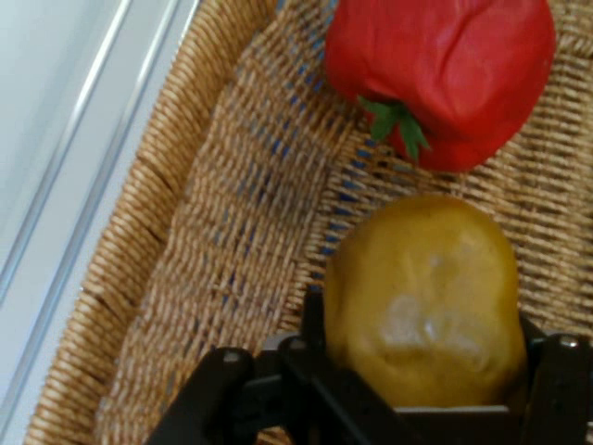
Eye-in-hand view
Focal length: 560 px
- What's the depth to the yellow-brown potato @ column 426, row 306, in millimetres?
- About 136 mm.
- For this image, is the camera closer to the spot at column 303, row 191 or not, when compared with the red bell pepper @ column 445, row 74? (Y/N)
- N.
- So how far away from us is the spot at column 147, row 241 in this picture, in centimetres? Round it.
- About 18 cm.
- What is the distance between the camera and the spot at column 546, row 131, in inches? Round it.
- About 9 in.
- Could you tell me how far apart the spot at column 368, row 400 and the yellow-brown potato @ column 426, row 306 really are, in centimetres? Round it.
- About 4 cm.
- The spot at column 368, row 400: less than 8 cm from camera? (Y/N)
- N.
